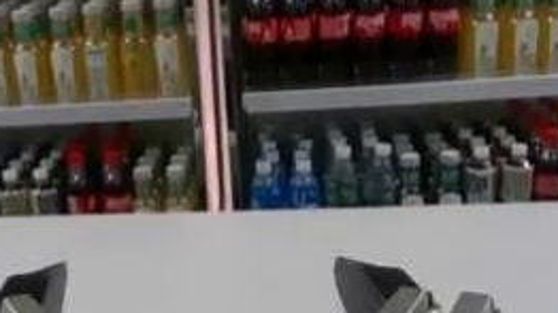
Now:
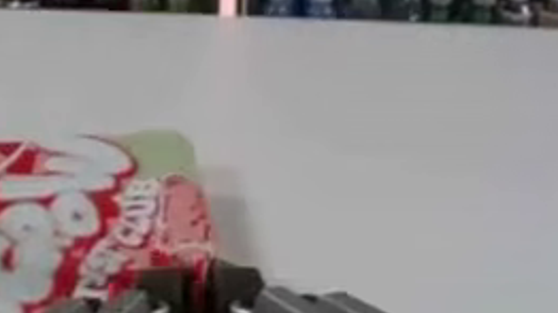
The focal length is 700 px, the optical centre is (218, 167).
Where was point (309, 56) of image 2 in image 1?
[185, 248]
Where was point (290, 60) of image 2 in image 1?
[169, 253]
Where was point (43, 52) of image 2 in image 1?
out of view
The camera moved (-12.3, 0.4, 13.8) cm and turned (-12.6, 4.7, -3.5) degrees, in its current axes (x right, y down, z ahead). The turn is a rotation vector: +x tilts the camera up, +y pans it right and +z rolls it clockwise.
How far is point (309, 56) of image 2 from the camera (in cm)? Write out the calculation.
In image 1: (185, 248)
Lens distortion: small
With the camera's turn undone = (185, 248) rotated by (12.6, -4.7, 3.5) degrees = (127, 90)
Parallax in x = 127 - 309 = -182 px
Pixels from centre = 127 - 218 = -91 px
Depth = (focal length × move right - pixels from centre × move ahead) / parallax = (700 × (-12.3) - (-91) × 13.8) / (-182) = (-8610 - (-1255.8)) / (-182) = -7354.2 / (-182) = 40.4 cm
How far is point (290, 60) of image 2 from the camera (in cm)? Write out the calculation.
In image 1: (169, 253)
Lens distortion: small
With the camera's turn undone = (169, 253) rotated by (12.6, -4.7, 3.5) degrees = (110, 94)
Parallax in x = 110 - 290 = -180 px
Pixels from centre = 110 - 218 = -108 px
Depth = (focal length × move right - pixels from centre × move ahead) / parallax = (700 × (-12.3) - (-108) × 13.8) / (-180) = (-8610 - (-1490.4)) / (-180) = -7119.6 / (-180) = 39.6 cm
